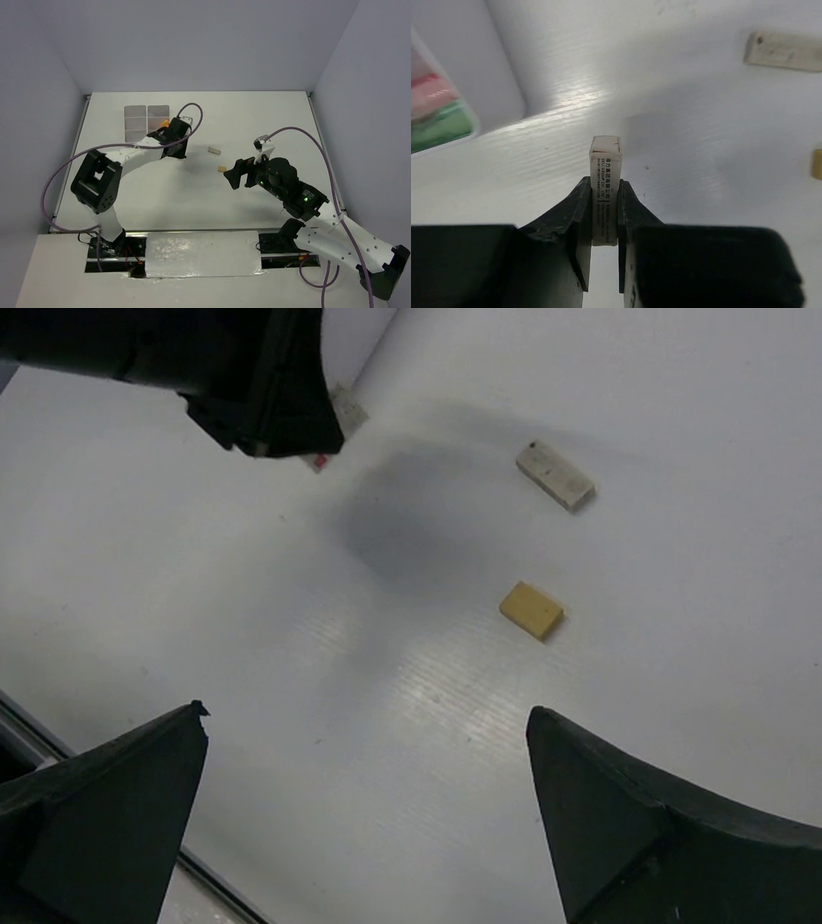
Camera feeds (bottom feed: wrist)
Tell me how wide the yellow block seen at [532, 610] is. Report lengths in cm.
Just about 2.3 cm.
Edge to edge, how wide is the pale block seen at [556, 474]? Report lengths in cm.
Close to 2.5 cm.
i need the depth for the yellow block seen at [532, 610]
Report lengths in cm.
Depth: 33.7 cm.
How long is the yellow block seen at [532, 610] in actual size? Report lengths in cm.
I'd put the yellow block seen at [532, 610] at 3.5 cm.
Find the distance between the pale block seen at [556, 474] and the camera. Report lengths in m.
Depth: 0.358 m.
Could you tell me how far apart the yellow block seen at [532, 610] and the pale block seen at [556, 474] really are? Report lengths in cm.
Somewhere around 9.4 cm.
